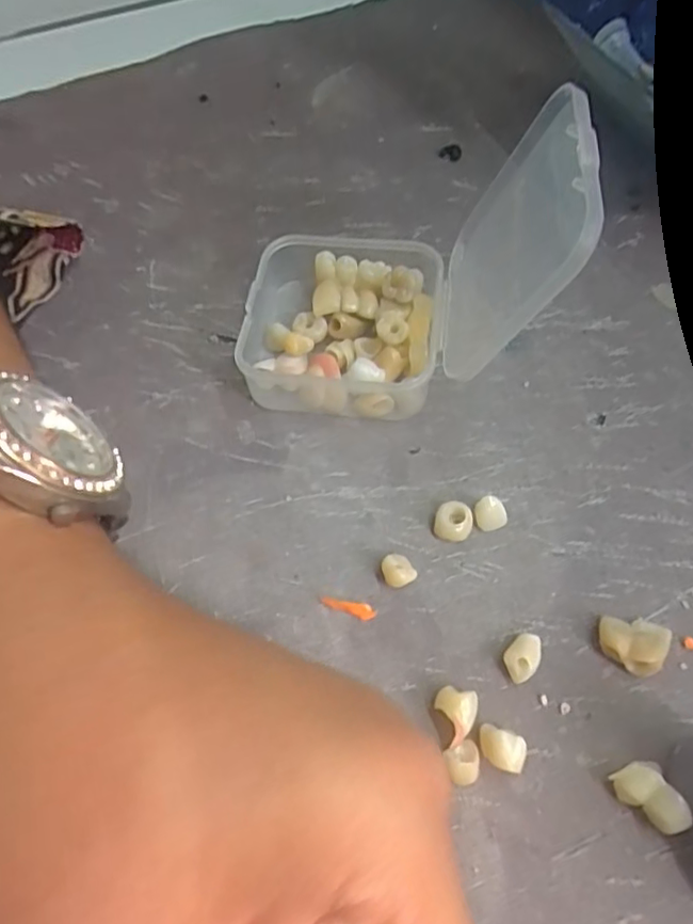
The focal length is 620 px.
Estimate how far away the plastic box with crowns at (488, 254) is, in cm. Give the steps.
Edge pixels: (238, 370), (600, 176)
True size: about 10.6 cm
Apparent size = sqrt((600 - 238)^2 + (370 - 176)^2) = 411 px
Depth = focal length * true size / apparent size = 620 * 10.6 / 411 = 16.0 cm
